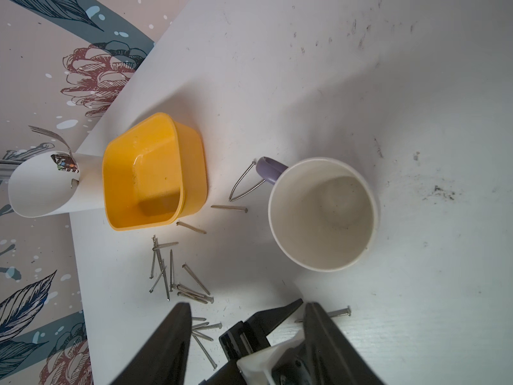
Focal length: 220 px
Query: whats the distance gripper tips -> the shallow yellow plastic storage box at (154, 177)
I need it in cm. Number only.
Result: 40.9
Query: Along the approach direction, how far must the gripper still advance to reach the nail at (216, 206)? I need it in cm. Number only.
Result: 24.4
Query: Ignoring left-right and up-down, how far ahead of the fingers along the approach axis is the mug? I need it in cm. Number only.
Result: 15.7
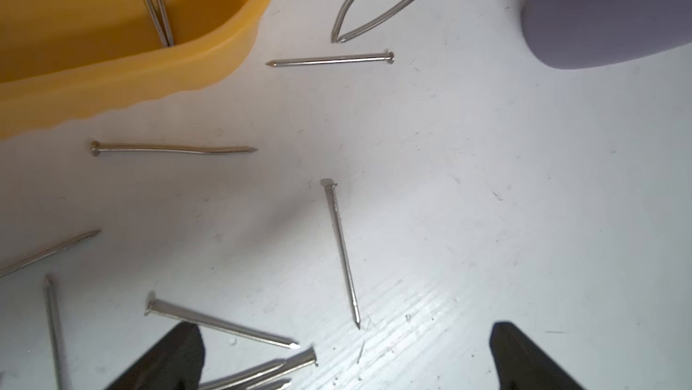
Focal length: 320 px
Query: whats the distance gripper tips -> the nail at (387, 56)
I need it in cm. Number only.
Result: 14.9
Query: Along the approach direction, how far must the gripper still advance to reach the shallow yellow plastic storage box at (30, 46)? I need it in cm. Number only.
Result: 9.2
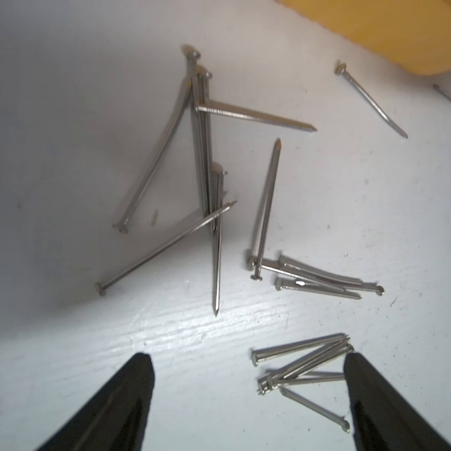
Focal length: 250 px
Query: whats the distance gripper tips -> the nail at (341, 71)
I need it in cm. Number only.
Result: 15.3
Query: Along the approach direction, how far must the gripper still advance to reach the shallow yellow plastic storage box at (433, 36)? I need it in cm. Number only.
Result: 9.2
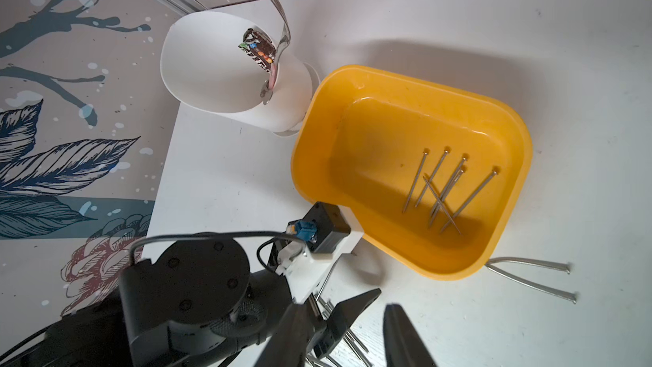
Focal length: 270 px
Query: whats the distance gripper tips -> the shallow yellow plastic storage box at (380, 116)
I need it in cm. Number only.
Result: 29.0
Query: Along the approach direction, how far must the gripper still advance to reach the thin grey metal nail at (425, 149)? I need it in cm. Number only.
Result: 23.6
